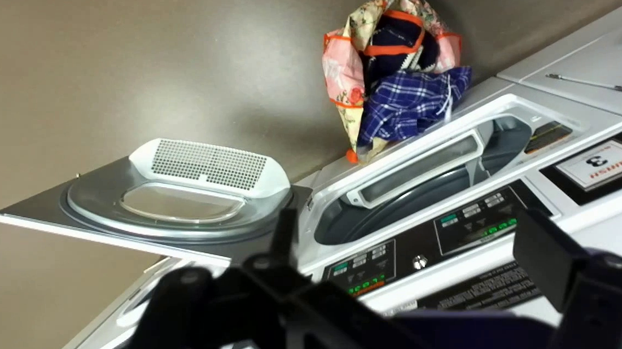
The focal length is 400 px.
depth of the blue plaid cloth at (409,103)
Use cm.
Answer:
~112.5 cm
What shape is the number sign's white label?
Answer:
Rectangular.
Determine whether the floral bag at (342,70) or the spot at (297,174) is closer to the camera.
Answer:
the floral bag at (342,70)
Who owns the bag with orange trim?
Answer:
Can't tell from the photo.
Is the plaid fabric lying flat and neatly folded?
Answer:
No, the plaid fabric is bunched up.
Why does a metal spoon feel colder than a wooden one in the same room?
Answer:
Metal conducts heat away from your hand faster than wood does.
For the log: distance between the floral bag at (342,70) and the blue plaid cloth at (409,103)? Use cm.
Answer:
~21.4 cm
